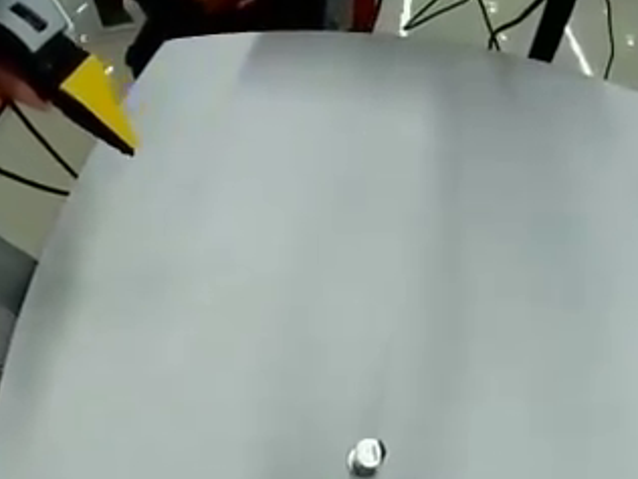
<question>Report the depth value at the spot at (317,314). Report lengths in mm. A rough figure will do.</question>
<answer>About 232 mm</answer>
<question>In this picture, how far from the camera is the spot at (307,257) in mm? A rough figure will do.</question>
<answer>About 252 mm</answer>
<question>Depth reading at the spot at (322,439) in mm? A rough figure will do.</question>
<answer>About 195 mm</answer>
